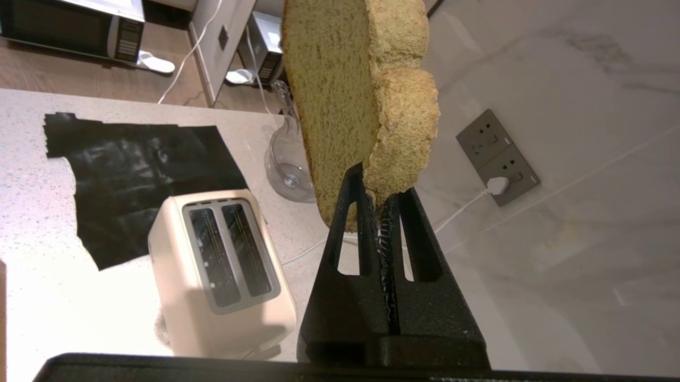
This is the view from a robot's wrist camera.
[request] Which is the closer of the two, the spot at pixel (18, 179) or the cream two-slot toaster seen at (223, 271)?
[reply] Closer: the cream two-slot toaster seen at (223, 271)
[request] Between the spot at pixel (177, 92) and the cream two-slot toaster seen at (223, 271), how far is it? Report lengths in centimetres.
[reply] ~158.1 centimeters
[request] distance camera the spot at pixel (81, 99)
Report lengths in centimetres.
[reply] Roughly 58.5 centimeters from the viewpoint.
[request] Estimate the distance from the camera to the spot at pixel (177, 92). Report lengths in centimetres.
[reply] Looks like 170.9 centimeters.
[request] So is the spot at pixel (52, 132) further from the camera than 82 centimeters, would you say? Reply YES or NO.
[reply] NO.
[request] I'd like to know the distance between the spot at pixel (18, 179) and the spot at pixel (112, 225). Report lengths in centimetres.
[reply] Estimated: 13.3 centimeters.
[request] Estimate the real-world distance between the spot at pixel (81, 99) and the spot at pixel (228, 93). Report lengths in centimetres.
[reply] My estimate is 130.1 centimeters.
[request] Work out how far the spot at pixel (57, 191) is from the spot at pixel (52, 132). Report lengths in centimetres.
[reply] 10.4 centimeters or so.
